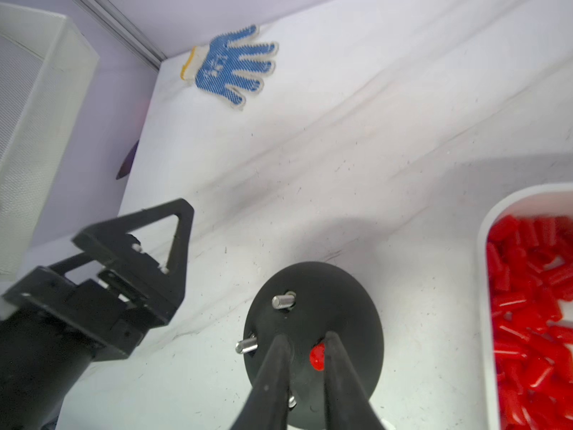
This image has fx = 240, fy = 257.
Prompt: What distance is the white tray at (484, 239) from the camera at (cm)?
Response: 16.9cm.

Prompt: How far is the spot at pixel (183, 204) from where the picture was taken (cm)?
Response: 20.3cm.

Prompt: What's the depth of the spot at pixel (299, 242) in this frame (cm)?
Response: 31.2cm.

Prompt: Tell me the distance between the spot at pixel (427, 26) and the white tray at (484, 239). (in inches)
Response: 11.3in.

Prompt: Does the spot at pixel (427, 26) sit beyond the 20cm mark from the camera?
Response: Yes.

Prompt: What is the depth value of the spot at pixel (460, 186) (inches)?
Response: 9.6in.

